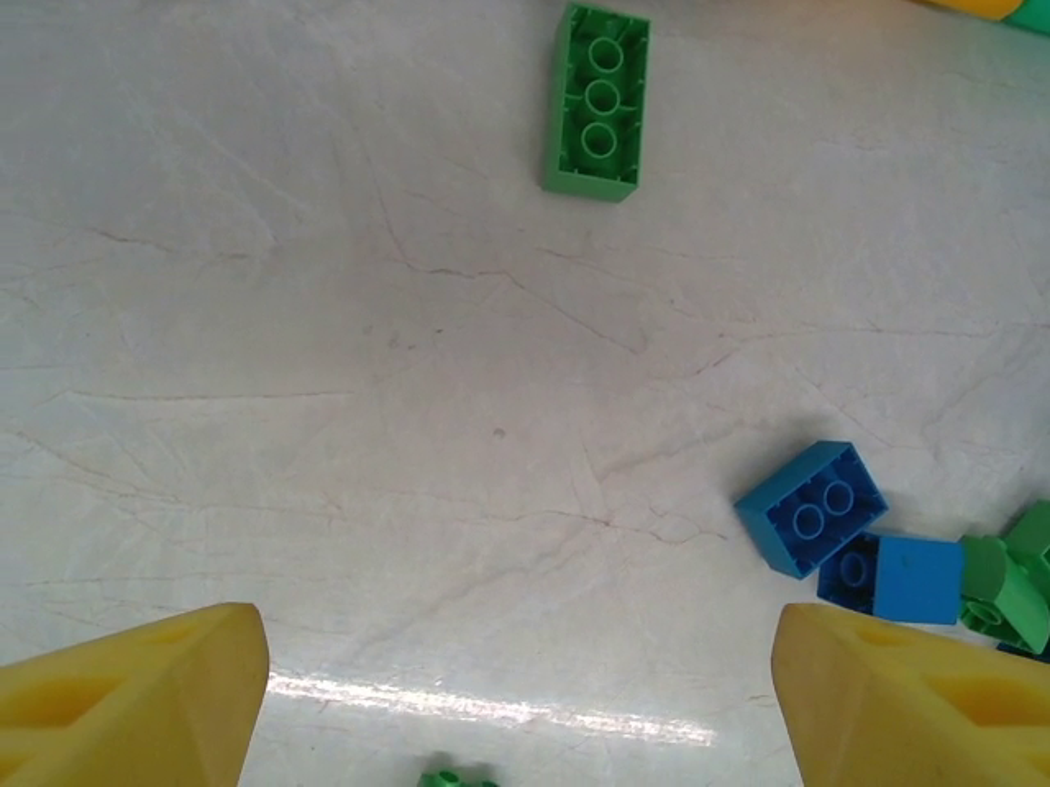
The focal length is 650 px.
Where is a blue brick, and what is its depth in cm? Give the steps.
Position in the image: (822, 499)
Edge pixels: (758, 548), (865, 467)
Span in pixels = √((865 - 758)² + (548 - 467)²) = 134 px
Real span ≈ 5.2 cm
Distance = focal length × real span / span in pixels = 650 × 5.2 / 134 = 25.2 cm
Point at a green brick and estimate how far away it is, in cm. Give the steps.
Position in the image: (593, 163)
Edge pixels: (552, 98), (642, 106)
Span in pixels = √((642 - 552)² + (106 - 98)²) = 90 px
Real span ≈ 3.3 cm
Distance = focal length × real span / span in pixels = 650 × 3.3 / 90 = 23.8 cm
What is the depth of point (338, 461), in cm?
22.6
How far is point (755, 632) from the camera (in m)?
0.261
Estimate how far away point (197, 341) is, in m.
0.217
